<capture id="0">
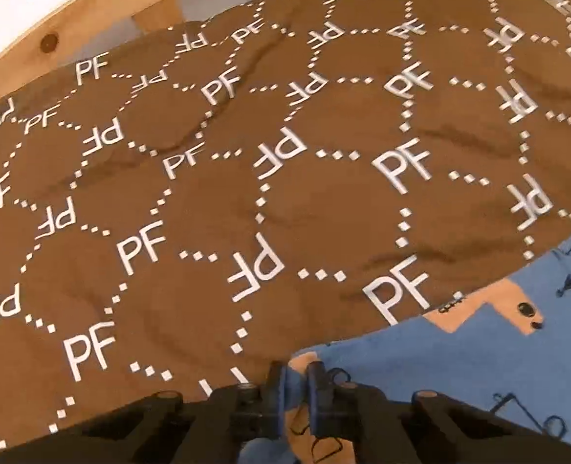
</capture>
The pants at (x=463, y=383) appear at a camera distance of 0.127 m.
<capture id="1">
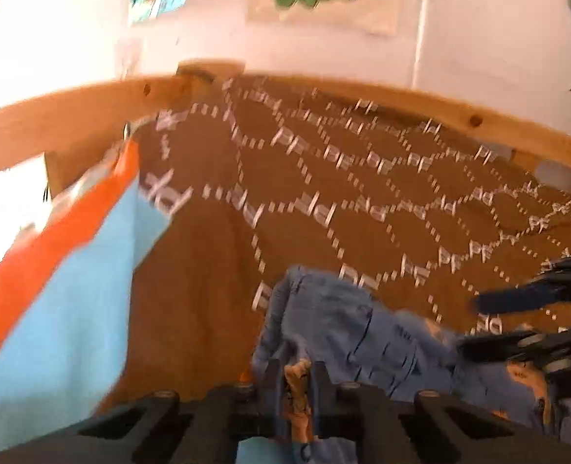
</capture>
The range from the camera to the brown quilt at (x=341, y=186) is 0.337 m.
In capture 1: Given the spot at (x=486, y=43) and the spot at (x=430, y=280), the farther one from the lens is the spot at (x=486, y=43).
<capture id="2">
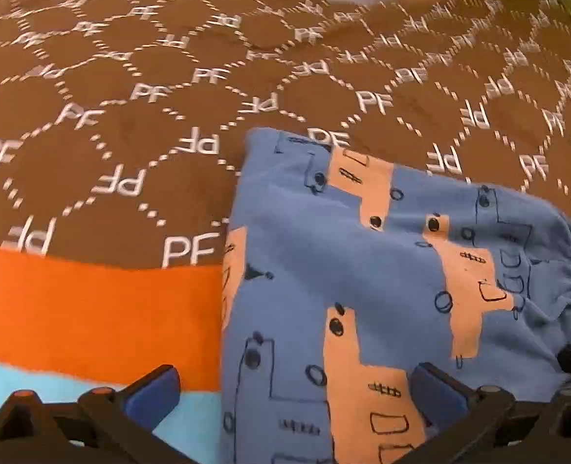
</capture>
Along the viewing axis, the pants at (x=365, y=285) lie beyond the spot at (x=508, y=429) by 0.088 m.
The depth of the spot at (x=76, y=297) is 0.164 m.
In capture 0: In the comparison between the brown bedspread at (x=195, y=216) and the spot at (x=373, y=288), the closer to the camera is the spot at (x=373, y=288).
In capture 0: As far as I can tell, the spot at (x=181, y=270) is 0.193 m from the camera.
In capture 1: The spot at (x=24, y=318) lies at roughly 0.099 m from the camera.
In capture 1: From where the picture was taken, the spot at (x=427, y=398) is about 0.082 m away.
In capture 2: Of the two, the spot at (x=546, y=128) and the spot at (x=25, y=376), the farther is the spot at (x=546, y=128).
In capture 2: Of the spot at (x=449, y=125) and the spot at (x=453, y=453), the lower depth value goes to the spot at (x=453, y=453).
